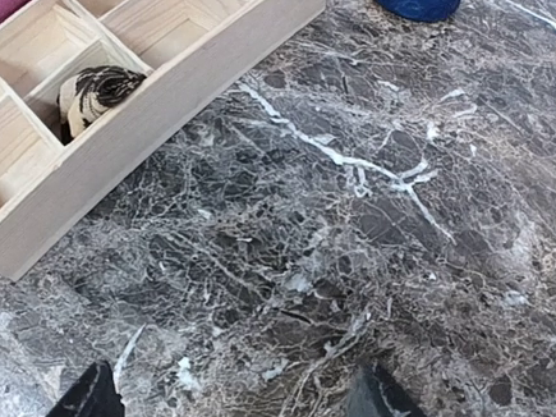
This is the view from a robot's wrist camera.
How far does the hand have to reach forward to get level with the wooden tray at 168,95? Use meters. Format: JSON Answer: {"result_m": 0.202}
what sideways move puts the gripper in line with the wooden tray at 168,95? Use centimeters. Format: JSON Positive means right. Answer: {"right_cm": -4.2}
